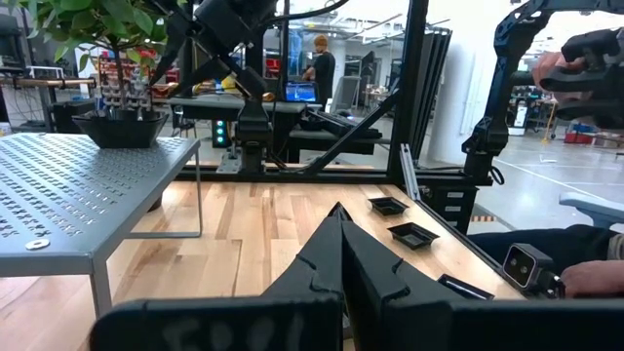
1. Tell me the distance from the viewpoint to pixel x=341, y=264. Tell me briefly.
Estimated at 8.0 centimeters.
2. How far is pixel x=52, y=139 from where the picture was taken? Answer in a sentence.
It's 41.5 centimeters away.
3. distance camera pixel x=392, y=132
Tell me briefly.
Looks like 79.6 centimeters.
4. need distance pixel x=418, y=202 to pixel x=352, y=28
Tell me briefly.
Best guess: 332.5 centimeters.
5. distance from camera to pixel x=352, y=28? Answer in a sentence.
That's 354.3 centimeters.
6. How far does pixel x=232, y=177 lie from the point of view of this shot? Tell me briefly.
Approximately 77.5 centimeters.
7. Please tell me whether pixel x=93, y=189 or pixel x=418, y=202 is farther from the camera. Answer in a sentence.
Pixel x=418, y=202 is more distant.
